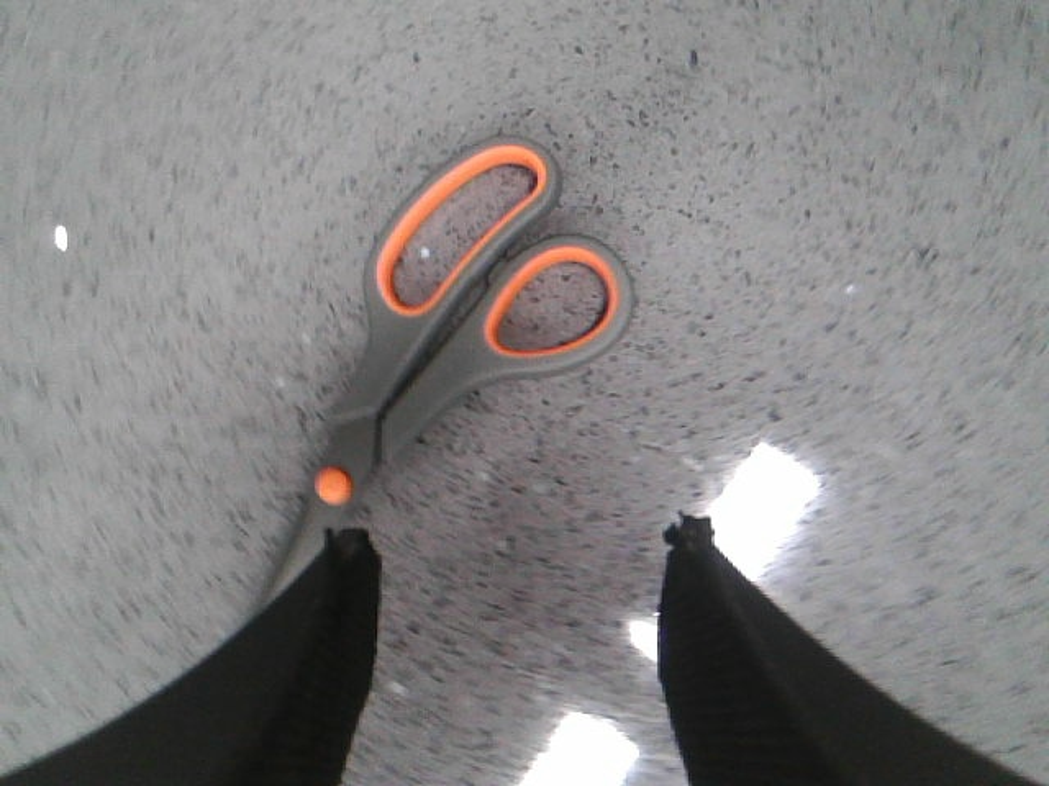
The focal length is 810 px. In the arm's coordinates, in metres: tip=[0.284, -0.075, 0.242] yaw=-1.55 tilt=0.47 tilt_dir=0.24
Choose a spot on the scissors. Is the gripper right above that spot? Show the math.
Scissors: at (428, 359)
Going straight down, the gripper lands at: (559, 513)
Offset right in the image ≈ -0.041 m
Offset up in the image ≈ 0.046 m
Image right, in the arm's axes = (cos(yaw), sin(yaw)) = (cos(-1.55), sin(-1.55)) = (0.021, -1.000)
Image up, in the arm's axes = (-sin(yaw), cos(yaw)) = (1.000, 0.021)
Move = offset right × image right + offset up × image up = -0.041 × (0.021, -1.000) + 0.046 × (1.000, 0.021) = (0.045, 0.042) m
Goal = tip + move = (0.284, -0.075) + (0.045, 0.042) = (0.329, -0.033) m
Length of the move = √(0.045² + 0.042²) = 0.062 m
Lined up (within 0.02 m)? 0.062 ≥ 0.02, so no
